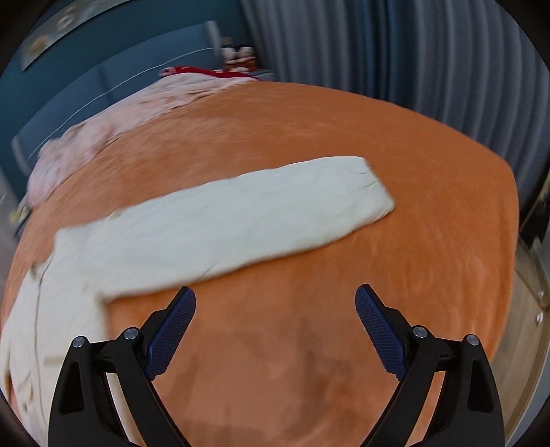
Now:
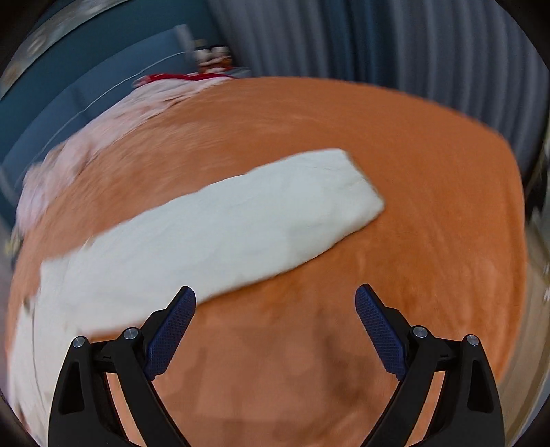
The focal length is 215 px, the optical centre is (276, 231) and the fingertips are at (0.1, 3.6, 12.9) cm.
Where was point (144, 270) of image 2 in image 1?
[177, 240]
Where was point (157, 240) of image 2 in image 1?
[193, 215]
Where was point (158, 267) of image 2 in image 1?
[192, 238]
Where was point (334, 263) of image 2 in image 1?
[351, 247]
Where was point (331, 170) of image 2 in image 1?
[353, 173]
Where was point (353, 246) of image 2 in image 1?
[367, 234]
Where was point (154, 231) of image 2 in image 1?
[189, 207]
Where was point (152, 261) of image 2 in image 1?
[187, 233]
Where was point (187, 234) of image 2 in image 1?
[223, 212]
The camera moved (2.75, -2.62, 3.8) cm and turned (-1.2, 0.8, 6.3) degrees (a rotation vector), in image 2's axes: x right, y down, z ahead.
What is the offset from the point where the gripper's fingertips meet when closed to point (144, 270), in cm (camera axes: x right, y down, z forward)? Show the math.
Same point in image 1: (177, 240)
Lens distortion: too large to triangulate
Depth ~ 20.3 cm
Right of the camera ~ -14.7 cm
Down from the camera ~ 4.3 cm
Offset = (right, down, depth) - fingertips = (-14.7, 4.3, 20.3) - (0.1, 3.6, 12.9) = (-14.8, 0.7, 7.4) cm
Between the fingers? no
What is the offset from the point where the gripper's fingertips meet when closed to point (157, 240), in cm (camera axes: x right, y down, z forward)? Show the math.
Same point in image 1: (193, 215)
Lens distortion: too large to triangulate
Depth ~ 23.1 cm
Right of the camera ~ -14.3 cm
Down from the camera ~ 1.0 cm
Offset = (right, down, depth) - fingertips = (-14.3, 1.0, 23.1) - (0.1, 3.6, 12.9) = (-14.4, -2.6, 10.2) cm
Between the fingers? no
